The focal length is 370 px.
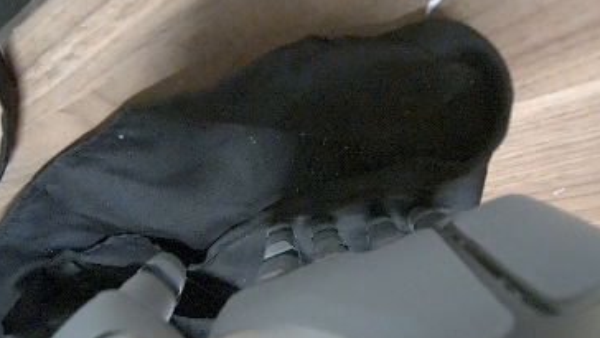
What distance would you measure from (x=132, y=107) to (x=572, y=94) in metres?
0.157

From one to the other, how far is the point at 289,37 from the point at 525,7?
6.7 centimetres

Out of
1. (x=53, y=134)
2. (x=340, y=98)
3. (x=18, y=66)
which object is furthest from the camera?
(x=53, y=134)

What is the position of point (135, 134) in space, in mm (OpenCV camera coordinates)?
(-63, -12, 135)

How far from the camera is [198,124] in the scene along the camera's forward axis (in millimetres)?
126

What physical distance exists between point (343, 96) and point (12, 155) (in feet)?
0.599

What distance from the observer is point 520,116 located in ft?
0.467

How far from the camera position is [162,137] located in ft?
0.435

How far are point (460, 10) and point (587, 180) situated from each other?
0.371 feet

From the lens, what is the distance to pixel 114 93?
5.46 inches

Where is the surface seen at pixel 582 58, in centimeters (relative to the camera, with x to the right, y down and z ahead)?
(8.8, -3.2, 12.0)

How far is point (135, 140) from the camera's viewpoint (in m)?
0.137

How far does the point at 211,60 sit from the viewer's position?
0.396ft

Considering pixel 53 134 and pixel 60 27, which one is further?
pixel 53 134

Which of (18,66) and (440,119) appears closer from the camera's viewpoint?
(440,119)

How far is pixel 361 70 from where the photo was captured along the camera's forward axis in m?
0.107

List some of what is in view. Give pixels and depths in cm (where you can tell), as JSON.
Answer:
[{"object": "crumpled black apron", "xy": [251, 169]}, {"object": "strap", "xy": [7, 109], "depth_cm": 15.6}]

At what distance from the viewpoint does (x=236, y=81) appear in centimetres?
11.7
